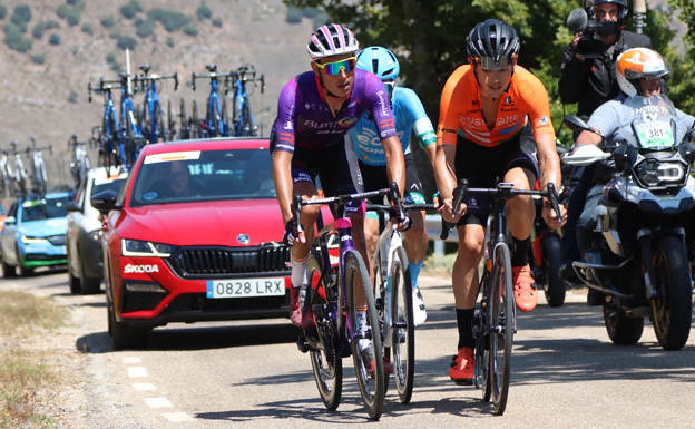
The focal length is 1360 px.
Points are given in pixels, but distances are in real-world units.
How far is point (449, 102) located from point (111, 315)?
552 centimetres

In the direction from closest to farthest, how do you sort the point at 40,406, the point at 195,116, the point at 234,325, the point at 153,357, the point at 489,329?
the point at 489,329, the point at 40,406, the point at 153,357, the point at 234,325, the point at 195,116

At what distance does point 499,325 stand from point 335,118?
157cm

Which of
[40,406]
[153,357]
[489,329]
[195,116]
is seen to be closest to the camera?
[489,329]

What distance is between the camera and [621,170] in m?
9.15

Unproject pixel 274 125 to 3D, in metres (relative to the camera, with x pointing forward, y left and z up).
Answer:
(7.53, 0.41, 0.49)

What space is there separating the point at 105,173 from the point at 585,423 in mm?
16659

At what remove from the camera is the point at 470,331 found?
7438 mm

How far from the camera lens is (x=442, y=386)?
8.21 m

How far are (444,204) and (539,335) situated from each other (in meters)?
3.82

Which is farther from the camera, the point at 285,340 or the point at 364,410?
the point at 285,340

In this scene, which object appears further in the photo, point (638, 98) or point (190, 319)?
point (190, 319)

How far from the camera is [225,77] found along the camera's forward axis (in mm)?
32406

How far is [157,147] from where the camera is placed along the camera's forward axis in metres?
13.2

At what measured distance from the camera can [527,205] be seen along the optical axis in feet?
24.4

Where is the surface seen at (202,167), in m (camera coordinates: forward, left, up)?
(12.74, 1.36, 0.44)

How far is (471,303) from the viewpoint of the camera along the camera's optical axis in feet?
24.8

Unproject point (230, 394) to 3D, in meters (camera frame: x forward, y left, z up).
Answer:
(8.52, 0.73, -1.13)

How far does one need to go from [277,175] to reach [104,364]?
3.86 metres

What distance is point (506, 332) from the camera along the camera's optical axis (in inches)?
262

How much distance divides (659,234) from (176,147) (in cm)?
559

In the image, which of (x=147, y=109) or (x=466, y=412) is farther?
(x=147, y=109)

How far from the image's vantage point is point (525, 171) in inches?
302
